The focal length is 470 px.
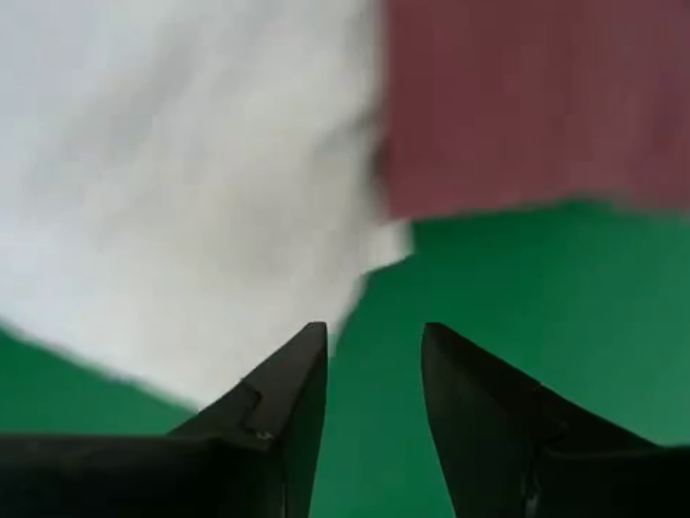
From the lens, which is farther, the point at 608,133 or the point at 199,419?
the point at 608,133

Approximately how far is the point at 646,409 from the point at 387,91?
13.9cm

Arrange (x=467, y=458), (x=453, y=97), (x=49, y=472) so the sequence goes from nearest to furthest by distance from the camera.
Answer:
(x=49, y=472)
(x=467, y=458)
(x=453, y=97)

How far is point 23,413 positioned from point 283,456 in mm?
177

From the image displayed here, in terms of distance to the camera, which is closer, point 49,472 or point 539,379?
point 49,472

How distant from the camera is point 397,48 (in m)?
0.12

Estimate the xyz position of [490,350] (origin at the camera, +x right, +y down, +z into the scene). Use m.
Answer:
(0.050, 0.032, 0.163)

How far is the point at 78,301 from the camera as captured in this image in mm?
145

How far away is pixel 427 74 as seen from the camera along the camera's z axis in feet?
0.39

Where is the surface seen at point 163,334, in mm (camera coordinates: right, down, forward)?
(-59, 25, 148)

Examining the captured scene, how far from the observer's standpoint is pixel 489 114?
4.93 inches

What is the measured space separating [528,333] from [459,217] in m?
0.05

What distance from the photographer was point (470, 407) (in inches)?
2.97

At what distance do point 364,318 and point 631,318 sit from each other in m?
0.09

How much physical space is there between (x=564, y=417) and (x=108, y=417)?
0.562 feet

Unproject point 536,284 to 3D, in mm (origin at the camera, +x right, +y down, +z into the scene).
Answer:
(63, 8, 158)

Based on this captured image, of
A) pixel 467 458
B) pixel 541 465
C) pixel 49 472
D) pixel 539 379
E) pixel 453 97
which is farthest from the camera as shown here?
pixel 539 379

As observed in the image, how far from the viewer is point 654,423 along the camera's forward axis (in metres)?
0.16

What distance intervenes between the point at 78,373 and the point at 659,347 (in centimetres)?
20.9

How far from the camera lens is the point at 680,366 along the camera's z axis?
16.0 cm

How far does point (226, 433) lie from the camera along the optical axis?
0.06 metres

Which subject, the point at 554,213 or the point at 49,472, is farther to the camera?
the point at 554,213

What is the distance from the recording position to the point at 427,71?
0.388 feet
